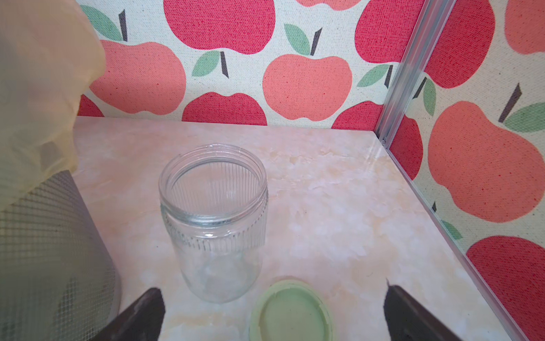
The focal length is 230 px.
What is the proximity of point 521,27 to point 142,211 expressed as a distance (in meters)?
0.553

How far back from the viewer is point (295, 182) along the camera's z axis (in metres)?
0.369

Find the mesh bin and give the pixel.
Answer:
(11,274)

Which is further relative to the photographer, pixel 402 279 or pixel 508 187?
pixel 508 187

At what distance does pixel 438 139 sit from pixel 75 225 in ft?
1.772

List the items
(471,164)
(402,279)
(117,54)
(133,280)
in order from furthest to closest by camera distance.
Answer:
(117,54)
(471,164)
(402,279)
(133,280)

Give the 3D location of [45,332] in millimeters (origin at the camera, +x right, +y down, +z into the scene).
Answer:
(-133, 89, 136)

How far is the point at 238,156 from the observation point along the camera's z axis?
0.604 ft

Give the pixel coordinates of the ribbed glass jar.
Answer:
(214, 224)

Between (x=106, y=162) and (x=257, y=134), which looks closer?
(x=106, y=162)

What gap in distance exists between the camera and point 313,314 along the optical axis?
226mm

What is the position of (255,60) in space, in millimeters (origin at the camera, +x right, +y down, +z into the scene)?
(-33, -202, 453)

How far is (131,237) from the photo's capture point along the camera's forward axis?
0.893ft

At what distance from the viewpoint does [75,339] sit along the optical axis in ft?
0.530

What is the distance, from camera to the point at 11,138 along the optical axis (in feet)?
0.318

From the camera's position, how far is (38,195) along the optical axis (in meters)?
0.121

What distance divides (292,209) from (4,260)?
10.58 inches

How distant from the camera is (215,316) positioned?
0.221 m

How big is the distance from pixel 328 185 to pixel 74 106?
1.048 feet
